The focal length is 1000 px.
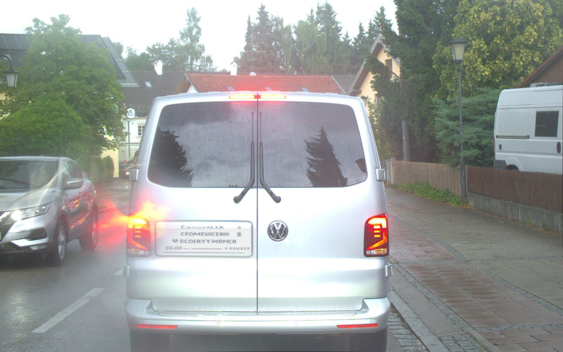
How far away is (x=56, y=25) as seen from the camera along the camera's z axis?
5300cm

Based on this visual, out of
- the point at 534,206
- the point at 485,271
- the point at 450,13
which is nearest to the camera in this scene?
the point at 485,271

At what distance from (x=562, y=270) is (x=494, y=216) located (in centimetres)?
949

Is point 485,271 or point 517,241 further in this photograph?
point 517,241

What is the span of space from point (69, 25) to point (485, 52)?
3069cm

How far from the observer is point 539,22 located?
27704 millimetres

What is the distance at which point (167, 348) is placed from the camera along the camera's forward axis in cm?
651

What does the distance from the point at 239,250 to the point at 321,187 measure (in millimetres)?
668

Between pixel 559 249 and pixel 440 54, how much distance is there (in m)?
17.5

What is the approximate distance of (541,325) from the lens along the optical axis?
883 cm

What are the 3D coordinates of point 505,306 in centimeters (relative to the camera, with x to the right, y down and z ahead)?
(227, 133, 1009)

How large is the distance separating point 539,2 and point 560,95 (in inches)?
311

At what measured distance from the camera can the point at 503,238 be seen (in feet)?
56.1

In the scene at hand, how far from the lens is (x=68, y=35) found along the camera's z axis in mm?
52164

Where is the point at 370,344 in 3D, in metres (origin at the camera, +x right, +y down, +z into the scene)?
(0.59, 1.10, 6.50)

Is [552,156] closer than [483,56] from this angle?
Yes

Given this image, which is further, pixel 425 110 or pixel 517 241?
pixel 425 110

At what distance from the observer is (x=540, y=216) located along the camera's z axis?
1863 cm

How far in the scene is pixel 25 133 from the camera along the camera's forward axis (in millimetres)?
45028

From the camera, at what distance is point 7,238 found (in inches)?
542

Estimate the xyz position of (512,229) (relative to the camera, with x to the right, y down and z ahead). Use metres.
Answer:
(4.35, 1.05, 18.76)

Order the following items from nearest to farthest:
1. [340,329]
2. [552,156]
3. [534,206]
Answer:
[340,329] < [534,206] < [552,156]

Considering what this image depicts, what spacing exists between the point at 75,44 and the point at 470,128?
30539 millimetres
